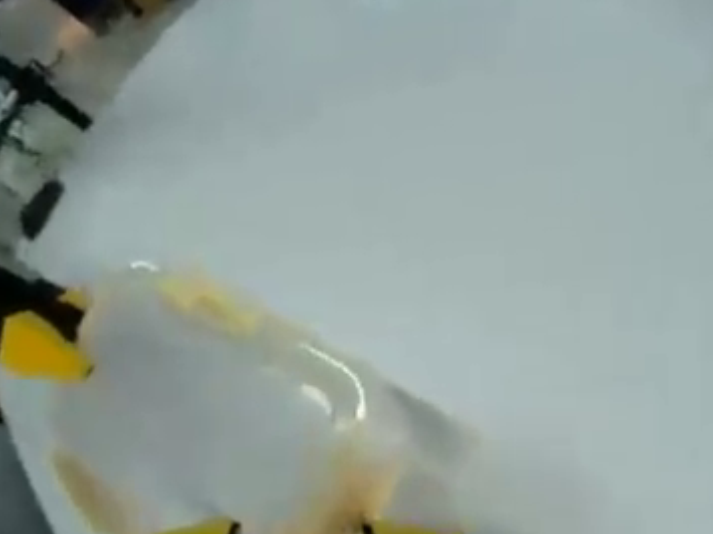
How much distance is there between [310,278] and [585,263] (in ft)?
0.493

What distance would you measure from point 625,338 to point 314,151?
0.229 m

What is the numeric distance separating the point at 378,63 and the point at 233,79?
0.587 feet

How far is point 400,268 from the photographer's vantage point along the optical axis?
22.3 cm

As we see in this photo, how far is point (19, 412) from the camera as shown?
13.14 inches

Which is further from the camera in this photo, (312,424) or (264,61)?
(264,61)

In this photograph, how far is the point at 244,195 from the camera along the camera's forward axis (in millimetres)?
307

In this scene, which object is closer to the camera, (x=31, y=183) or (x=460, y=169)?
(x=460, y=169)

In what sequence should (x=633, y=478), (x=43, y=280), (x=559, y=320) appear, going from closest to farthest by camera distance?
(x=633, y=478) → (x=559, y=320) → (x=43, y=280)

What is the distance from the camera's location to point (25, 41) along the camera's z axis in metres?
3.812

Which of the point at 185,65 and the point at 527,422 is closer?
the point at 527,422

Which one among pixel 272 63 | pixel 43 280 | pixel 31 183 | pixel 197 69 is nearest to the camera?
pixel 43 280

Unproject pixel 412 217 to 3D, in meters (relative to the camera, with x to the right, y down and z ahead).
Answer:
(0.031, -0.028, 0.235)

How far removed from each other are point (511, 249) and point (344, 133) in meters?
0.149

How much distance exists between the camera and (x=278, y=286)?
0.252 meters

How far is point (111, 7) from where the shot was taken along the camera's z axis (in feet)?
13.027

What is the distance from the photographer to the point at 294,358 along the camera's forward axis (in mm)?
213

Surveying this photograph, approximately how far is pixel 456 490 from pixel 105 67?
451.3 cm

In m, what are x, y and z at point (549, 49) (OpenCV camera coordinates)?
(0.141, -0.158, 0.253)

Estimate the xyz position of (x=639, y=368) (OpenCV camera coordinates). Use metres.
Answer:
(0.125, 0.038, 0.152)

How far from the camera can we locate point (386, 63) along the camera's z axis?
31.3 cm

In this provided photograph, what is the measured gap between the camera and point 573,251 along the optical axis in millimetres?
188

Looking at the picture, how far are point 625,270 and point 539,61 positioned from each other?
0.163 meters
